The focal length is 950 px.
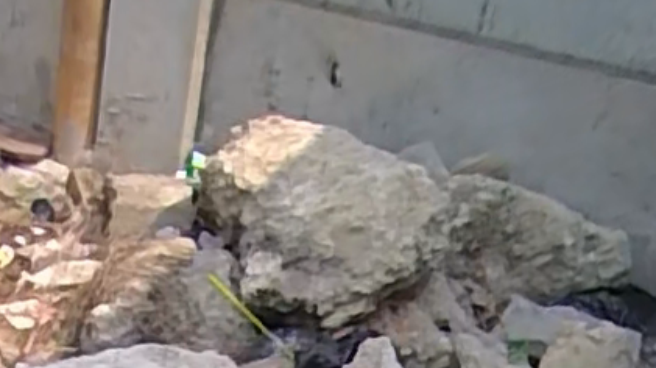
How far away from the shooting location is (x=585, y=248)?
5.142ft

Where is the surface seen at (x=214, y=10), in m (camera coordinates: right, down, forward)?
(-0.164, -0.250, 1.375)

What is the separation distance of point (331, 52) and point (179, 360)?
0.673 meters

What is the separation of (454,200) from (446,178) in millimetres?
46

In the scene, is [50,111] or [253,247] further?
[50,111]

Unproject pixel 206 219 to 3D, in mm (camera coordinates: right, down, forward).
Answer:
(-183, 53, 1430)

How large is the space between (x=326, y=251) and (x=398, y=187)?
0.143 metres

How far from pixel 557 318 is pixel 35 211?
0.850 meters

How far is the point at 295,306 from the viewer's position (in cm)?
126.2

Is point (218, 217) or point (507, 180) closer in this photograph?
point (218, 217)

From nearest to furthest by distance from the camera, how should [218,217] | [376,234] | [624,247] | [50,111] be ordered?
[376,234], [218,217], [624,247], [50,111]

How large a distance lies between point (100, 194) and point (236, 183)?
0.302 metres

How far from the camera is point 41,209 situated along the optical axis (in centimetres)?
155.2

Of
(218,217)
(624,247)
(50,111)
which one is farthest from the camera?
(50,111)

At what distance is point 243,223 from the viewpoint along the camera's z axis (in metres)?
1.375

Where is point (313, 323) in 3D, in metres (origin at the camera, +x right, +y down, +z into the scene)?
(-0.019, 0.187, 1.271)

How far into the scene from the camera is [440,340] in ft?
4.396

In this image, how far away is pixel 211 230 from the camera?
1.438m

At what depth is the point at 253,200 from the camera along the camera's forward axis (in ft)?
4.432

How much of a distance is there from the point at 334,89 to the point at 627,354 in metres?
0.668

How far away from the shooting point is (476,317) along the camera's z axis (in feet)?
4.987

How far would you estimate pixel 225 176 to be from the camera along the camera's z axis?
1.366m

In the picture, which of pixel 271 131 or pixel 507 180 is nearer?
pixel 271 131
